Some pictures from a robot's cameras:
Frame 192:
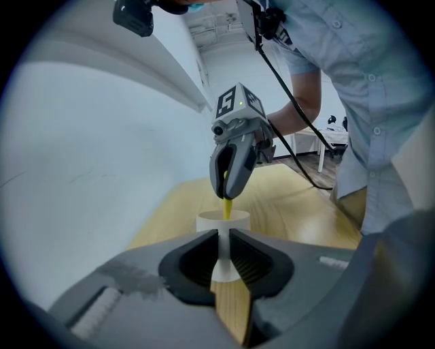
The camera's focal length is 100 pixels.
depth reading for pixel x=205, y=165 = 1360 mm
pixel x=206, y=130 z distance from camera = 1722 mm
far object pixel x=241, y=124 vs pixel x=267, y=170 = Pixel x=267, y=170
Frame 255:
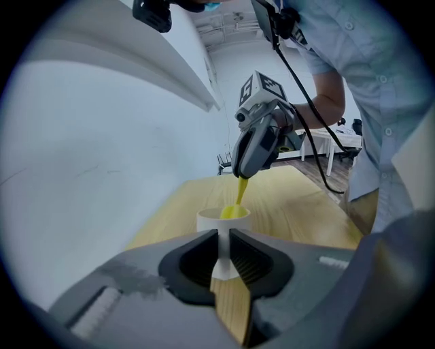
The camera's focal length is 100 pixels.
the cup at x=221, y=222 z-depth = 105 mm
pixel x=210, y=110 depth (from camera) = 1519 mm
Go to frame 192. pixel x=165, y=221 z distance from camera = 300 mm
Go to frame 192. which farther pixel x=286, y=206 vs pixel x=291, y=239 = Pixel x=286, y=206
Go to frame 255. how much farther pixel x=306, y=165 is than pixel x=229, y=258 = 1590 mm
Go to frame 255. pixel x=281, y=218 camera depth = 217 mm
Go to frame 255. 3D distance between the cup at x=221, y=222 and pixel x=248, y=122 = 175 mm
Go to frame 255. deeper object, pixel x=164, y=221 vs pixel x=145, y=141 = Pixel x=145, y=141
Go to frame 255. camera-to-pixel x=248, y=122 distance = 177 mm
